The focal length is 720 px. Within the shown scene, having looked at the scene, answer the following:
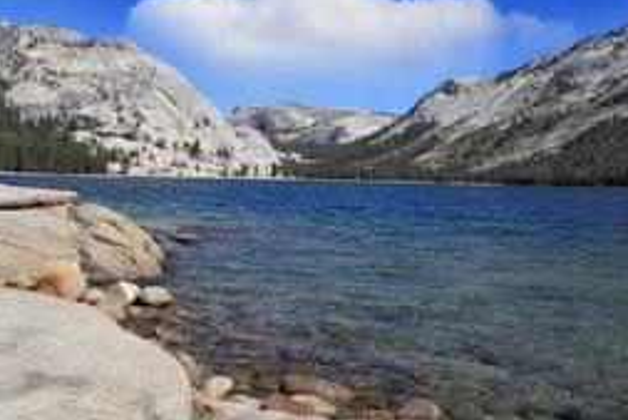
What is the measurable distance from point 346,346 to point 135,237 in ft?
62.9

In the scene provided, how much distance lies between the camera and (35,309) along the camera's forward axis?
1193cm

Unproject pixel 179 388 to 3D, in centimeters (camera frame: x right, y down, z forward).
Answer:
(-168, 218, 886)

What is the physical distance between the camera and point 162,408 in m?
8.19

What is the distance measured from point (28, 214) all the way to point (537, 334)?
22.8 m

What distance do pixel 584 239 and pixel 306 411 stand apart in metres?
50.0

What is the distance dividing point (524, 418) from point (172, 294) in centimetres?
1672

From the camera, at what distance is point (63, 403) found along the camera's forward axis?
24.8ft

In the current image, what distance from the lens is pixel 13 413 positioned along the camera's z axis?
23.9ft

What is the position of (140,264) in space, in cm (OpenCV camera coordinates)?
(-853, 261, 3440)

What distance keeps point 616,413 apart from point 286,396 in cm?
732

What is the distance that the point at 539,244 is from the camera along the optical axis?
54774mm

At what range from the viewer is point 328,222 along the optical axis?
71.5 meters

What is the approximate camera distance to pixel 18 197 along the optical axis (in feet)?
118

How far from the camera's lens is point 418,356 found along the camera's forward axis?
20970 mm

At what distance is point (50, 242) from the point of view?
3050 cm

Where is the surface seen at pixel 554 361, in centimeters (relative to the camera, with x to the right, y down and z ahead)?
(660, 416, 2111)
